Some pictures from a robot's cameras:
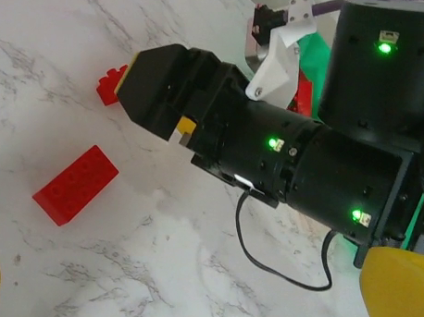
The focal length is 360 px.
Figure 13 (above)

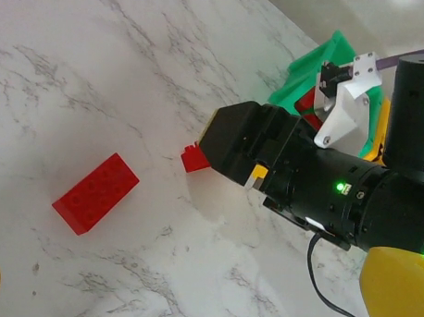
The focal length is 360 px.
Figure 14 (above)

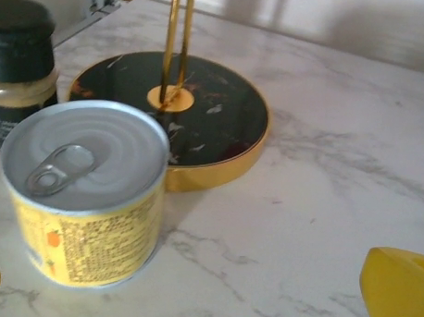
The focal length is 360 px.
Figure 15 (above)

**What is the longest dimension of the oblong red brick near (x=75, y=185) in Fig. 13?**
Around 65 mm

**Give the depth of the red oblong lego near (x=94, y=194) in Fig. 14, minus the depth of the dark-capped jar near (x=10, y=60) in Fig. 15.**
112 mm

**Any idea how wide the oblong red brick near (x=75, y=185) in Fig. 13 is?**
Around 32 mm

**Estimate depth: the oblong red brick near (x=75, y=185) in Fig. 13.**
Around 277 mm

